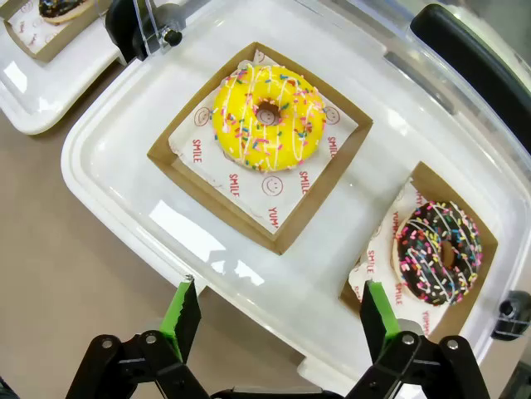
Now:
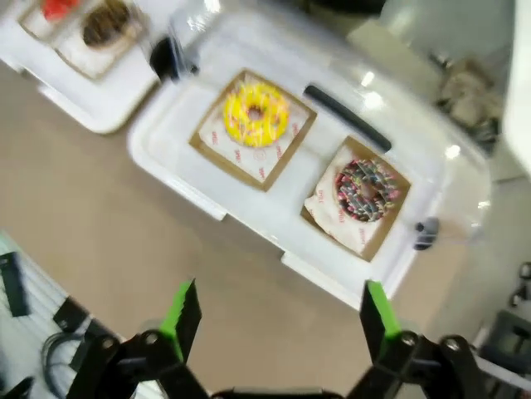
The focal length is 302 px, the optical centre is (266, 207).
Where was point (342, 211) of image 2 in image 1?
[402, 286]
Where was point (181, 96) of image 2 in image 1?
[149, 81]
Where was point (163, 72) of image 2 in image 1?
[127, 44]
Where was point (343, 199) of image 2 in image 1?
[412, 269]
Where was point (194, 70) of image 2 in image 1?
[173, 40]
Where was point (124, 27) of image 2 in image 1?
out of view
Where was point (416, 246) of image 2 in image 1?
[497, 336]
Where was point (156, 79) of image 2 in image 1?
[116, 54]
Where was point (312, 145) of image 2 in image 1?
[361, 175]
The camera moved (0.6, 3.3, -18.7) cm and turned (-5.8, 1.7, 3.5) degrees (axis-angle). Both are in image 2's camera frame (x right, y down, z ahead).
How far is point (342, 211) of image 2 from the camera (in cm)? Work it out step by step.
Match in image 1: (402, 286)
Lens distortion: too large to triangulate
Depth by eye: about 45.0 cm
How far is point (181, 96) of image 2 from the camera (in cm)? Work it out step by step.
Match in image 1: (149, 81)
Lens distortion: too large to triangulate
Depth by eye: about 41.7 cm
